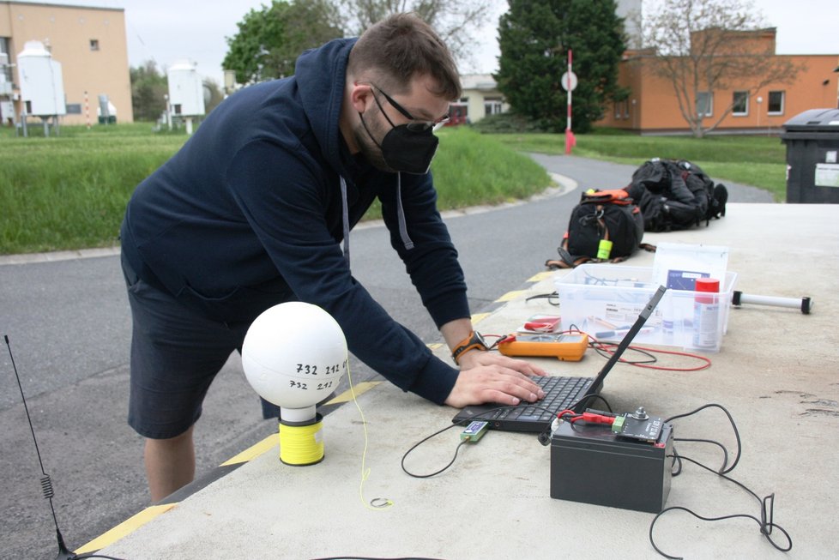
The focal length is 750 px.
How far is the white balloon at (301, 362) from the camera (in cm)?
181.0
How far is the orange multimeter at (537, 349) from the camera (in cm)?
293.0
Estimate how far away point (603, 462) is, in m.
1.713
